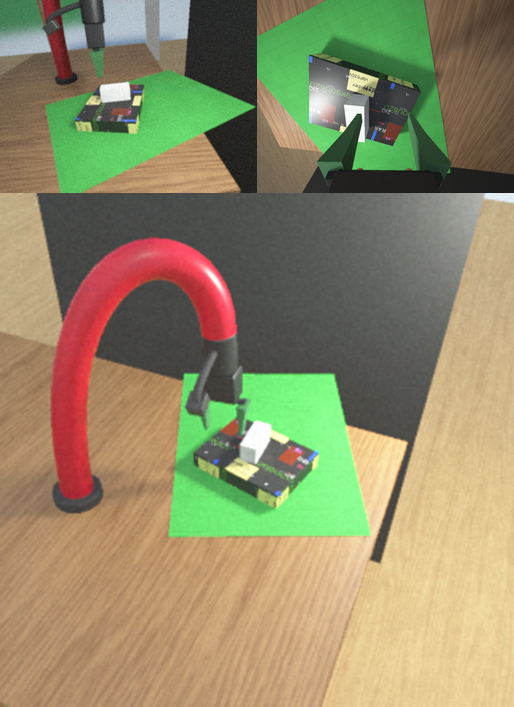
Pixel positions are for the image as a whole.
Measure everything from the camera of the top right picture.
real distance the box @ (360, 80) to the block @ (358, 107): 1.9in
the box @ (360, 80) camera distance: 7.7in
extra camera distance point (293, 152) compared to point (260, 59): 56.1in
